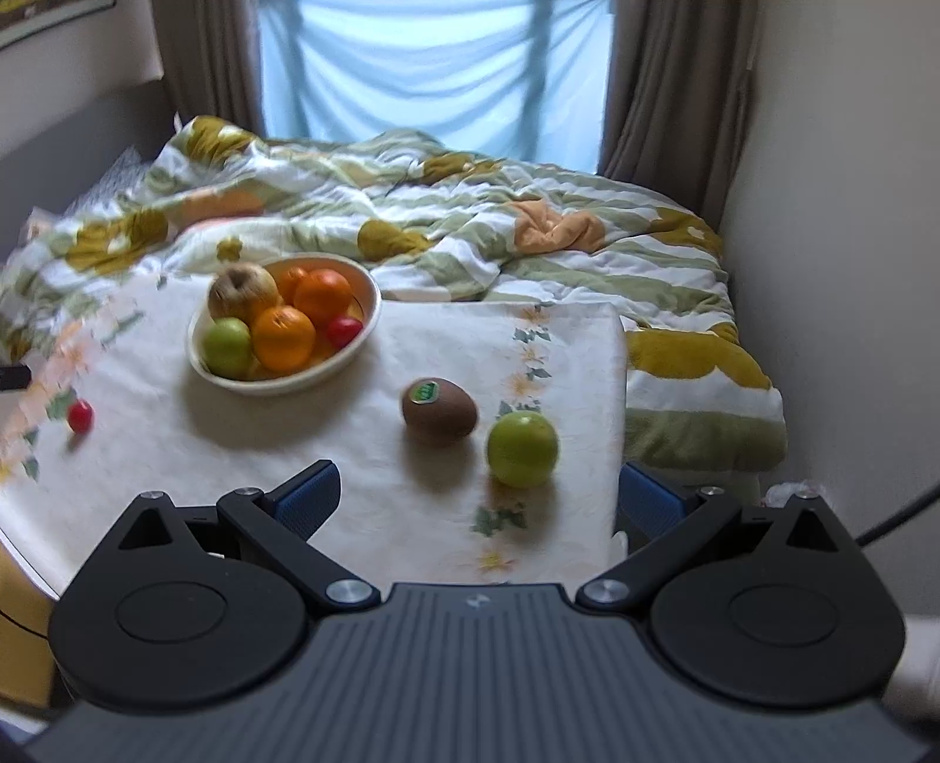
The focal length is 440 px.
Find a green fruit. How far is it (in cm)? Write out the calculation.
Pixel: (523, 441)
Opposite edges: (522, 411), (522, 488)
Apparent size = 488 − 411 = 77 px
Physical size ≈ 5.2 cm
Depth = focal length × physical size / apparent size = 440 × 5.2 / 77 = 29.7 cm
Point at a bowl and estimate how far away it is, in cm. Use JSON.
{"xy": [367, 292], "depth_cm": 41.5}
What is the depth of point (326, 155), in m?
1.076
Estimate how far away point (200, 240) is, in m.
0.798
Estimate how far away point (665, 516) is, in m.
0.096
